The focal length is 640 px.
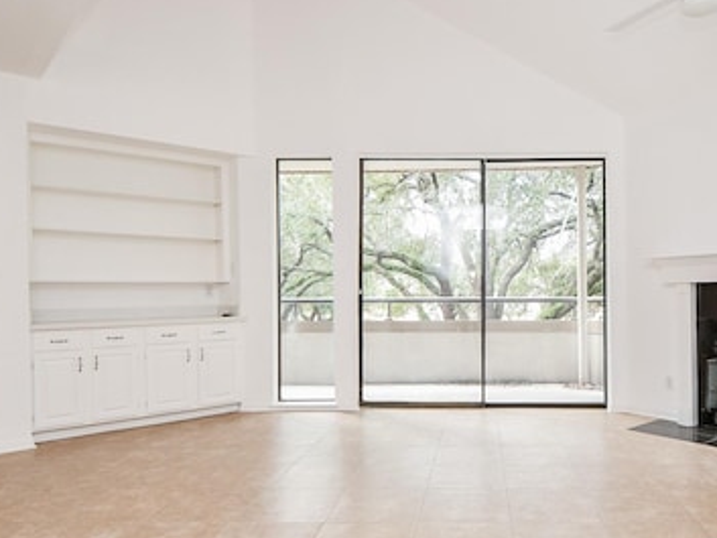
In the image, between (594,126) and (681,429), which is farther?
(594,126)

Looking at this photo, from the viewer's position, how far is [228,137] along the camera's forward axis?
612 centimetres

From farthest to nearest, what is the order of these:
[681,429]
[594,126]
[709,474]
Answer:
[594,126], [681,429], [709,474]

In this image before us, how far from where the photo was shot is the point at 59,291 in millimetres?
5744

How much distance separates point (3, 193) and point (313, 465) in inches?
117

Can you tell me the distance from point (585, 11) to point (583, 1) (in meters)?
0.10

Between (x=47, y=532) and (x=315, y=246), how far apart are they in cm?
350

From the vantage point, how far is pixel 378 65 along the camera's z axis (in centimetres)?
605

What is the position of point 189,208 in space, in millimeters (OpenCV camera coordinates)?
(-1515, -555, 6283)

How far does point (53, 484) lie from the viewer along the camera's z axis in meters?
4.08

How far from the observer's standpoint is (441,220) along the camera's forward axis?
608cm

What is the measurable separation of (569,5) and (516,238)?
6.88 feet

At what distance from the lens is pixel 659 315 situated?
5175mm

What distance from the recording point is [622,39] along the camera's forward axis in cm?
473

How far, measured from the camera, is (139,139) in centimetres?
569

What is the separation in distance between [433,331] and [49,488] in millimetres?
3324

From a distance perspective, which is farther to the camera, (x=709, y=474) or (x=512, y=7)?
(x=512, y=7)

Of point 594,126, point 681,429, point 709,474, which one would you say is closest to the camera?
point 709,474

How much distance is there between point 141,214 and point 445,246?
2.72 meters

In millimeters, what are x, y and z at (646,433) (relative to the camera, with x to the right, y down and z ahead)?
(2241, 1281, 4677)

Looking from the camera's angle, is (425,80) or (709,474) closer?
(709,474)

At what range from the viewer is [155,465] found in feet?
14.4

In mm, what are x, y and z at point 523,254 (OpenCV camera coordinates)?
(1572, -134, 5936)
